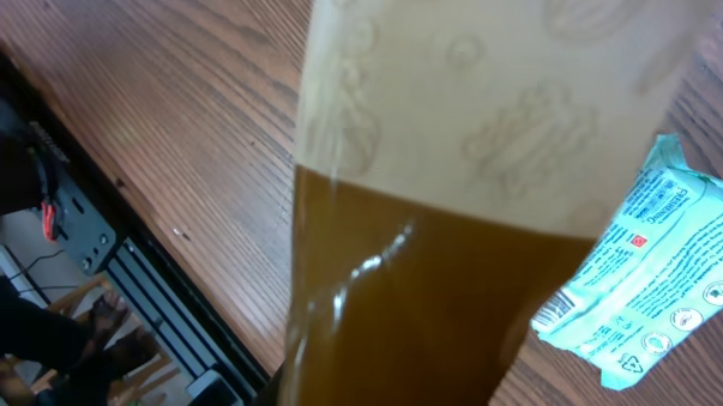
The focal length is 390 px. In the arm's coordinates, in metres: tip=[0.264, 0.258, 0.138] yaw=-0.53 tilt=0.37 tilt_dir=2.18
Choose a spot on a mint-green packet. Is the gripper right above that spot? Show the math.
Mint-green packet: at (678, 256)
Where the gripper would land: (464, 186)
Gap right in the picture ≈ 0.099 m
Gap up in the picture ≈ -0.015 m
Picture right, in the arm's axes = (cos(yaw), sin(yaw)) = (cos(-0.53), sin(-0.53)) = (0.863, -0.506)
Picture up, in the arm's axes = (-sin(yaw), cos(yaw)) = (0.506, 0.863)
Move = gap right · picture right + gap up · picture up = 0.099 · (0.863, -0.506) + (-0.015) · (0.506, 0.863) = (0.078, -0.063) m
New position = tip + move = (0.264, 0.258) + (0.078, -0.063) = (0.342, 0.195) m
Length of the move = √(0.078² + (-0.063)²) = 0.100 m
Lined up (within 0.02 m)? 0.100 ≥ 0.02, so no
